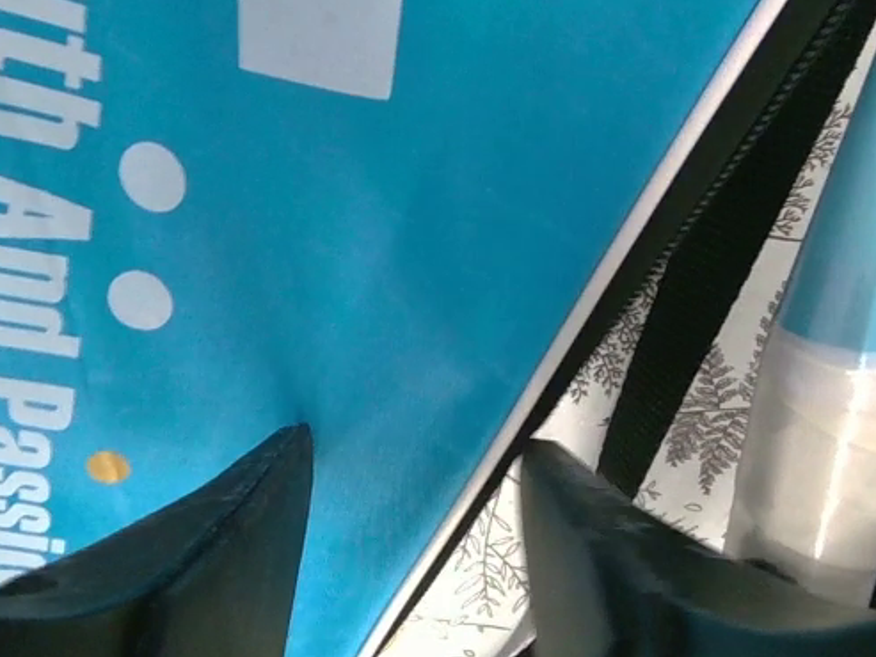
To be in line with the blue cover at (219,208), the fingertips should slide 0.033 m left.
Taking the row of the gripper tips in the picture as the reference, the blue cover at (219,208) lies above it.
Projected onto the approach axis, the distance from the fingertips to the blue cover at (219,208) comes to 0.023 m.
